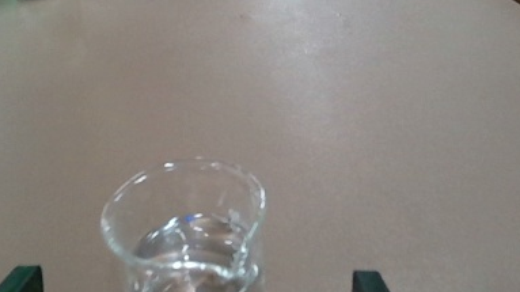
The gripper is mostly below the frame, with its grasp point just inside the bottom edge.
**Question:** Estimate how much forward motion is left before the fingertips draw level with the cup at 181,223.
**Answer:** 2.0 inches.

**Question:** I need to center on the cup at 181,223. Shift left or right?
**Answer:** Left.

